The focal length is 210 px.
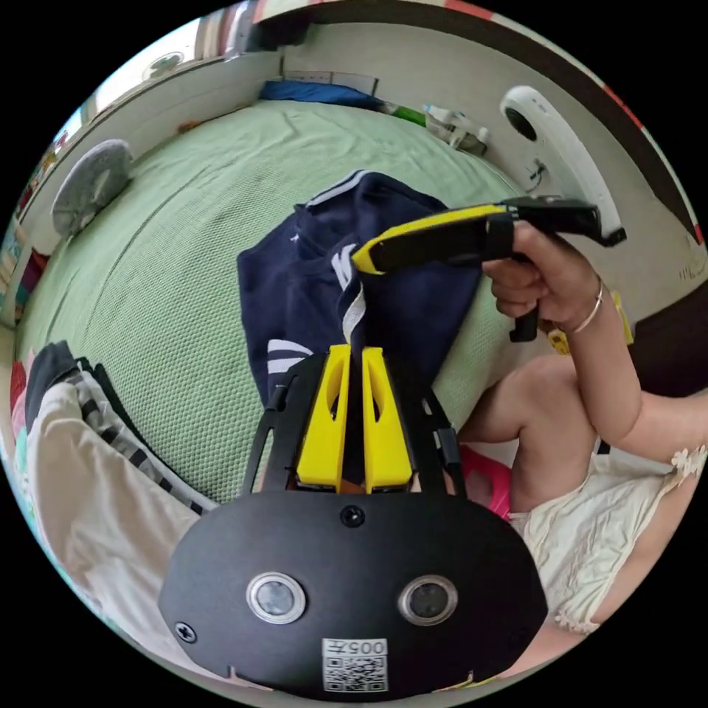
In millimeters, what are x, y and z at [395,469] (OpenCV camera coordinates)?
(13, 38, 65)

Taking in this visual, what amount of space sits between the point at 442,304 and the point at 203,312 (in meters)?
0.35

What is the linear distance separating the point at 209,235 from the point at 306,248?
0.638 ft

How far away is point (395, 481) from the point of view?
0.06 m

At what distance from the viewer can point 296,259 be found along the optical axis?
268 millimetres

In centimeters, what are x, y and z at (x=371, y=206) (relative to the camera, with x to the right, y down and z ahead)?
(2.5, -25.8, 29.7)

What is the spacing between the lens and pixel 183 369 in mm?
227

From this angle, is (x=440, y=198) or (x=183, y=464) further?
(x=440, y=198)

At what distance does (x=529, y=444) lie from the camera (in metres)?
0.28

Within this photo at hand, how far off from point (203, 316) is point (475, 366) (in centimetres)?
42.5

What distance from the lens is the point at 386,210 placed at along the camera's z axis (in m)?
0.30

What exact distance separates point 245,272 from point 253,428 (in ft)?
0.72

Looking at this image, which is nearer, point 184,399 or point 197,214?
point 184,399

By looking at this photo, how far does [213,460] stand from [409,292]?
357 mm

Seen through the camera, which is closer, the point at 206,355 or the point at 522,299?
the point at 522,299

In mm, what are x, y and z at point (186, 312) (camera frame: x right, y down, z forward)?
(-253, -70, 242)

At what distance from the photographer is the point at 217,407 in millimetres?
230

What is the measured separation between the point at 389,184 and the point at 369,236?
0.12m

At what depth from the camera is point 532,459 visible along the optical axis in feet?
0.89

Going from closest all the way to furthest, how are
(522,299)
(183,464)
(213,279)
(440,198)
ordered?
(522,299), (183,464), (213,279), (440,198)

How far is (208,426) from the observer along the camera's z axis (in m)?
0.22

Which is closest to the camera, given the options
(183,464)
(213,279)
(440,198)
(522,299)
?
(522,299)

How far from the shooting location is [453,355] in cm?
29.5
